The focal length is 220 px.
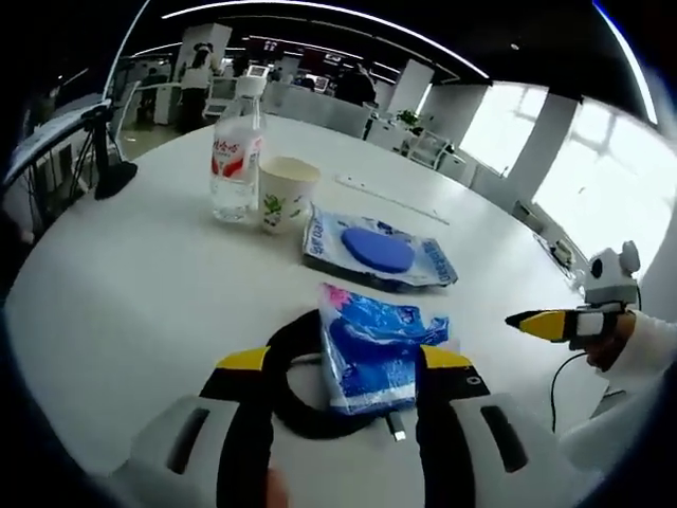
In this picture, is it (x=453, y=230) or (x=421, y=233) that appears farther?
(x=453, y=230)

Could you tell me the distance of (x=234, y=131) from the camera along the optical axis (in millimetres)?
181

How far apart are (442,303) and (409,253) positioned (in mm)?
85

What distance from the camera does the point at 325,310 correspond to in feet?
0.55

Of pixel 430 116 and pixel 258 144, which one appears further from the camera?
pixel 430 116

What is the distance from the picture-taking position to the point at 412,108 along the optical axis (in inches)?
172.25

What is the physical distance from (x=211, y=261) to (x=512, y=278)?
0.59 m

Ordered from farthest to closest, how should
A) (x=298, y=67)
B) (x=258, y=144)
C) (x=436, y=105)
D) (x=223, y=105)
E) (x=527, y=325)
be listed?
(x=436, y=105), (x=298, y=67), (x=223, y=105), (x=258, y=144), (x=527, y=325)

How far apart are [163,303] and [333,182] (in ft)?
1.24

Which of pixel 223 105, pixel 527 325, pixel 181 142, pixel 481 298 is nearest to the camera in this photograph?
pixel 527 325

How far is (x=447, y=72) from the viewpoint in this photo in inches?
142.34

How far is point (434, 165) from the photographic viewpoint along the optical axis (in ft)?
9.72

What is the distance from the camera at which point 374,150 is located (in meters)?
0.82

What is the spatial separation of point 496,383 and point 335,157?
61.8cm

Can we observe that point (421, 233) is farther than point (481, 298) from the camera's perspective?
Yes

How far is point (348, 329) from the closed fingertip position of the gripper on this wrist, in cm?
3.4

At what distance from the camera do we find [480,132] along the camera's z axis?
9.953ft

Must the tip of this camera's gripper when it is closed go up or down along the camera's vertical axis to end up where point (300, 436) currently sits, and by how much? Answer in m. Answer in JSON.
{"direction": "down", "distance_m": 0.079}

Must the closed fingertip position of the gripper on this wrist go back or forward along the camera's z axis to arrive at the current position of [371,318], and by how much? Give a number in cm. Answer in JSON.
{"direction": "forward", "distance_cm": 6.0}

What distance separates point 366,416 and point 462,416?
99 millimetres

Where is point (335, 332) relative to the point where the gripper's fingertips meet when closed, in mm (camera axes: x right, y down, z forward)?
(-4, 8, 29)

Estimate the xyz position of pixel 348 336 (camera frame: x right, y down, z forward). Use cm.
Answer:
(0.2, 6.1, 15.3)

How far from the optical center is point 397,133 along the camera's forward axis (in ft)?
9.21

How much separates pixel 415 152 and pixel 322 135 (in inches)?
104.17

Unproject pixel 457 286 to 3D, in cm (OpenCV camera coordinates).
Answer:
(17.6, 5.5, 31.8)

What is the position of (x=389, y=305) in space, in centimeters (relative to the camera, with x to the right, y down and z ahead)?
(4.3, 5.2, 21.1)

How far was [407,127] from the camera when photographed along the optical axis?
300.5 centimetres
